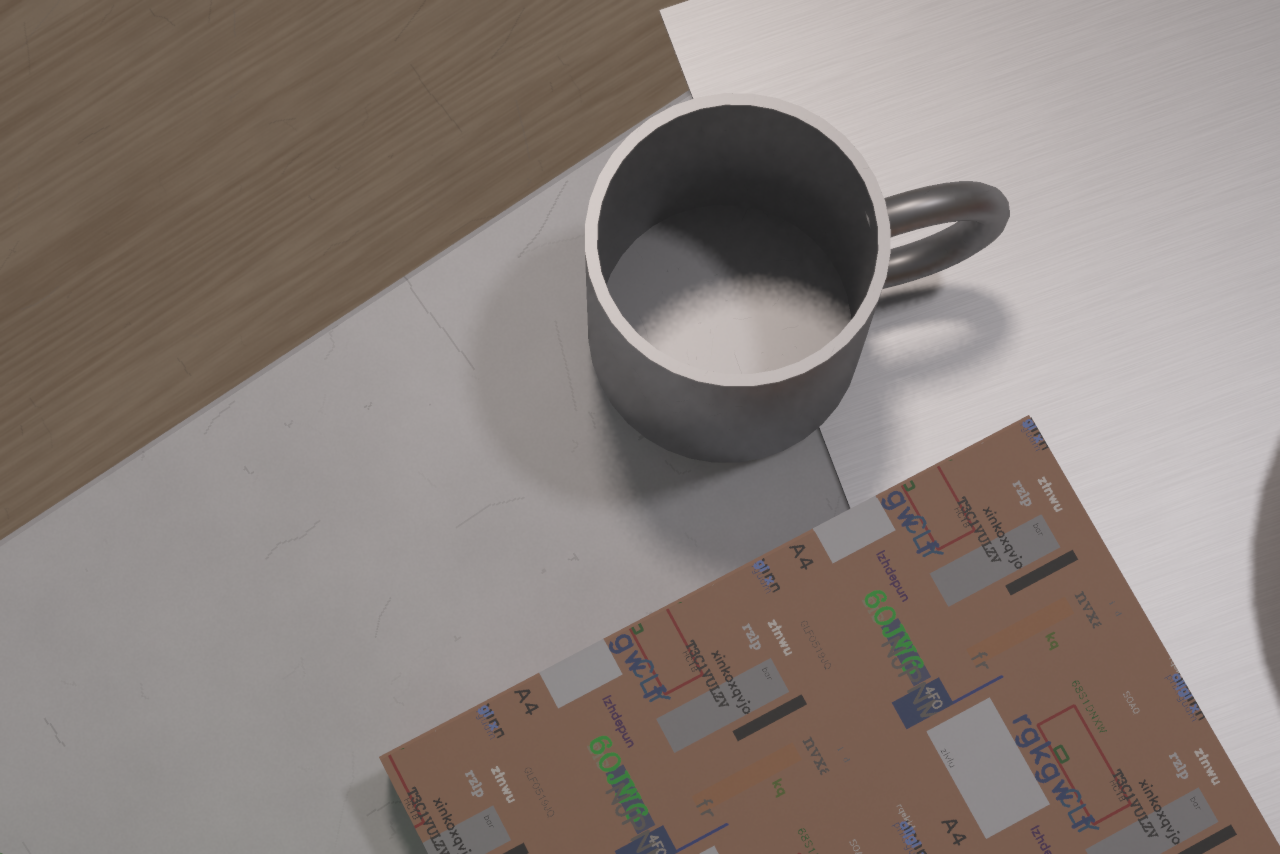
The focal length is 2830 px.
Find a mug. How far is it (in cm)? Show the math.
Pixel: (751, 270)
Endpoints: (630, 134), (861, 351)
Span in the image = √((861 − 630)² + (351 − 134)²) = 317 px
True span ≈ 7.8 cm
Distance = focal length × true span / span in the image = 2830 × 7.8 / 317 = 69.6 cm
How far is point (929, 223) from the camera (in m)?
0.702
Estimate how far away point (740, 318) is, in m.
0.766
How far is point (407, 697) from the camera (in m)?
0.748
